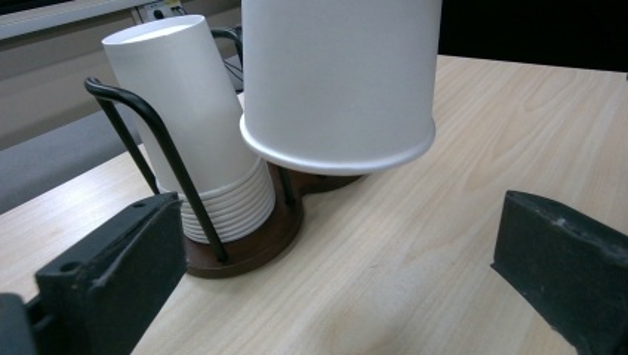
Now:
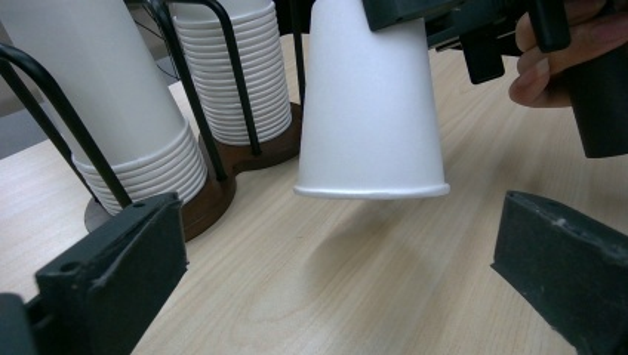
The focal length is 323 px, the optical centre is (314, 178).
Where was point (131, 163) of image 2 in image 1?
[213, 191]
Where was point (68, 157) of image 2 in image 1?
[153, 183]
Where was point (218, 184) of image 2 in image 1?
[287, 207]
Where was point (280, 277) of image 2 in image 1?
[360, 308]
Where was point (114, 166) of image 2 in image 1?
[200, 194]
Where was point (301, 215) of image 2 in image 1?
[373, 242]
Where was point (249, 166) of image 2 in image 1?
[314, 189]
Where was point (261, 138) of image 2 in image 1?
hidden
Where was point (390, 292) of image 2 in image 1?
[478, 330]
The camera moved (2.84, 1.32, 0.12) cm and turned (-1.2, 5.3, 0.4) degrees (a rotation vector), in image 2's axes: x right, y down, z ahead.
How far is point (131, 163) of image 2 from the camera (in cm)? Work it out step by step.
Same point in image 1: (213, 191)
Lens distortion: small
Corrected for the turn = (213, 191) rotated by (1.2, -5.3, -0.4) degrees = (179, 185)
Shift in x = 179 - 131 = 48 px
Pixels from centre = 179 - 314 = -135 px
Depth = (focal length · move right - pixels from centre · move ahead) / shift = (323 · 2.84 - (-135) · 0.12) / 48 = (917.32 - (-16.2)) / 48 = 933.52 / 48 = 19.4 cm
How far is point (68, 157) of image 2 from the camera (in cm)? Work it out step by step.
Same point in image 1: (153, 183)
Lens distortion: small
Corrected for the turn = (153, 183) rotated by (1.2, -5.3, -0.4) degrees = (114, 178)
Shift in x = 114 - 68 = 46 px
Pixels from centre = 114 - 314 = -200 px
Depth = (focal length · move right - pixels from centre · move ahead) / shift = (323 · 2.84 - (-200) · 0.12) / 46 = (917.32 - (-24)) / 46 = 941.32 / 46 = 20.5 cm
